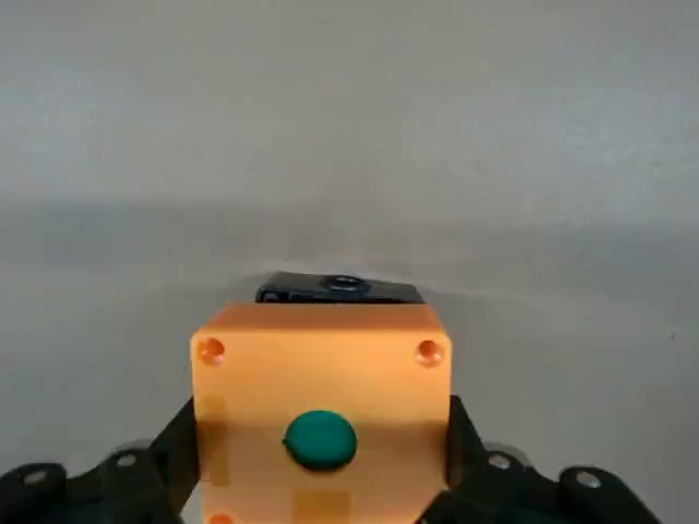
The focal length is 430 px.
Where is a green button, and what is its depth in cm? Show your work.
Position in the image: (319, 440)
Edges: (282, 440), (356, 440)
Span in the image = 356 - 282 = 74 px
True span: about 2.2 cm
Depth = focal length * true span / span in the image = 430 * 2.2 / 74 = 12.8 cm
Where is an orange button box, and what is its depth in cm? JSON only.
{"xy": [319, 366], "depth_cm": 12.2}
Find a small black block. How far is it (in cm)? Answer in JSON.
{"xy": [340, 288], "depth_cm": 18.4}
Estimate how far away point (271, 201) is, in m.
0.191
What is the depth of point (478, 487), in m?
0.090
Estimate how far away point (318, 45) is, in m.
0.180
